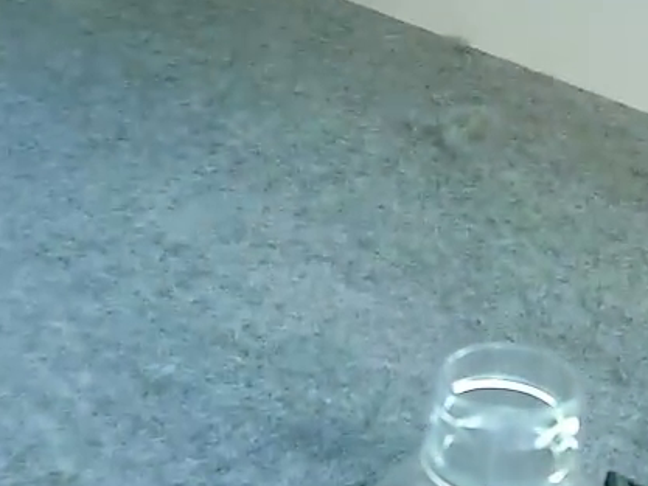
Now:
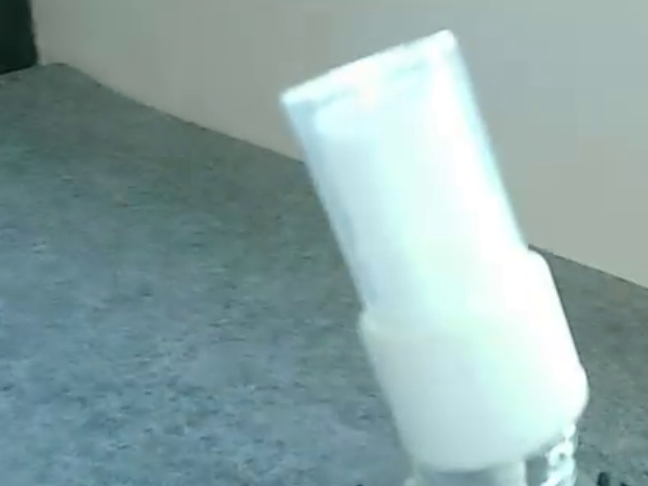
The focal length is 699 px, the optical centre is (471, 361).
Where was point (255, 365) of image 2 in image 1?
[248, 219]
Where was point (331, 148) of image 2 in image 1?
moved
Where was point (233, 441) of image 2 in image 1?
[229, 304]
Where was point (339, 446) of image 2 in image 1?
[343, 309]
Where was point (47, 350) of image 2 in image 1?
[20, 204]
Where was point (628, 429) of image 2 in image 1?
out of view
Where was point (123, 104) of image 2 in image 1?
out of view
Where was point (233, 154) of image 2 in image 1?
out of view
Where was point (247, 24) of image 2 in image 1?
out of view
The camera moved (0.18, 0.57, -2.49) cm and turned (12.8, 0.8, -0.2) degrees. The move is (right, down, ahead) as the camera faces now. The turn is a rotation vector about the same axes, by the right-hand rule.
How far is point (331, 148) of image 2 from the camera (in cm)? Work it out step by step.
Match in image 1: it moved, so can't triangulate
Estimated depth: about 7.3 cm
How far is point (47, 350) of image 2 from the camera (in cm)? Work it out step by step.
Match in image 1: (20, 204)
Lens distortion: small
Without the rotation = (20, 204) rotated by (-12.8, -0.8, 0.2) degrees = (18, 360)
Disparity in x = 18 - 47 = -29 px
Pixels from centre = 18 - 471 = -453 px
Depth = (focal length * move right - pixels from centre * move ahead) / disparity = (699 * 0.18 - (-453) * (-2.49)) / (-29) = (125.82 - 1127.97) / (-29) = -1002.15 / (-29) = 34.6 cm
